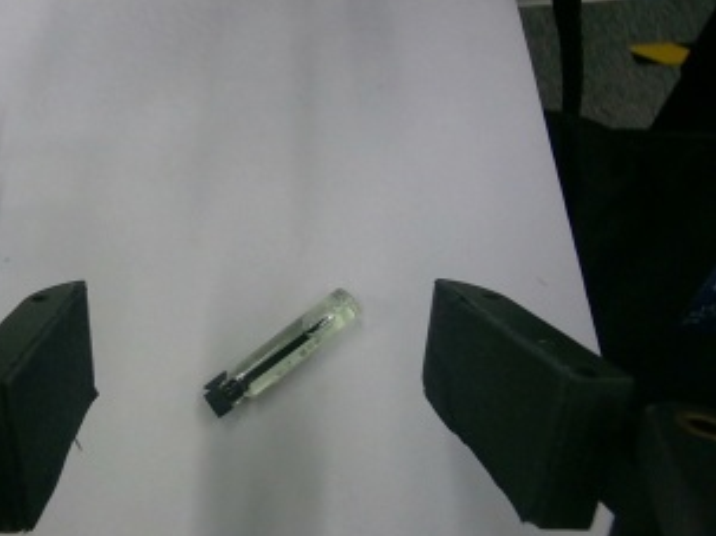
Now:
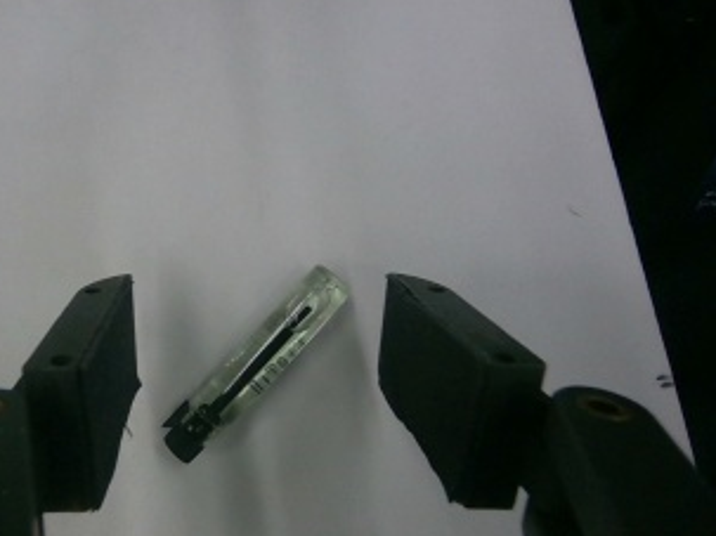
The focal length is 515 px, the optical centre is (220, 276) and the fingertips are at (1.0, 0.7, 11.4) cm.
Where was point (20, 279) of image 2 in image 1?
[119, 271]
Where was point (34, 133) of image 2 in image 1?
[149, 177]
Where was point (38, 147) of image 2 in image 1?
[151, 186]
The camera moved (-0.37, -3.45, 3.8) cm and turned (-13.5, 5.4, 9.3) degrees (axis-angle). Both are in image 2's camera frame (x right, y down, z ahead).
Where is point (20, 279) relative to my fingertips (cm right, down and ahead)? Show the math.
Match in image 1: (119, 271)
Lens distortion: small
With the camera's turn undone = (119, 271) rotated by (13.5, -5.4, -9.3) degrees = (54, 168)
Parallax in y = 168 - 279 = -111 px
Pixels from centre = 168 - 276 = -108 px
Depth = (focal length * move down - pixels from centre * move ahead) / parallax = (515 * (-3.45) - (-108) * 3.8) / (-111) = (-1776.75 - (-410.4)) / (-111) = -1366.35 / (-111) = 12.3 cm
Right of the camera = (x - centre x) * depth / focal length = (20 - 220) * 12.3 / 515 = -4.8 cm
Down from the camera = (y - centre y) * depth / focal length = (279 - 276) * 12.3 / 515 = 0.1 cm
From the fingertips = (right, down, depth) - fingertips = (-4.8, 0.1, 12.3) - (1.0, 0.7, 11.4) = (-5.8, -0.6, 0.9) cm
Would the fingertips close on that exact spot? no
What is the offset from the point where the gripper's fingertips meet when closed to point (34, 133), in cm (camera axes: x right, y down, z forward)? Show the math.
Match in image 1: (149, 177)
Lens distortion: small
With the camera's turn undone = (149, 177) rotated by (13.5, -5.4, -9.3) degrees = (64, 58)
Parallax in y = 58 - 133 = -75 px
Pixels from centre = 58 - 276 = -218 px
Depth = (focal length * move down - pixels from centre * move ahead) / parallax = (515 * (-3.45) - (-218) * 3.8) / (-75) = (-1776.75 - (-828.4)) / (-75) = -948.35 / (-75) = 12.6 cm
Right of the camera = (x - centre x) * depth / focal length = (34 - 220) * 12.6 / 515 = -4.6 cm
Down from the camera = (y - centre y) * depth / focal length = (133 - 276) * 12.6 / 515 = -3.5 cm
From the fingertips = (right, down, depth) - fingertips = (-4.6, -3.5, 12.6) - (1.0, 0.7, 11.4) = (-5.6, -4.2, 1.2) cm
Would the fingertips close on that exact spot? no
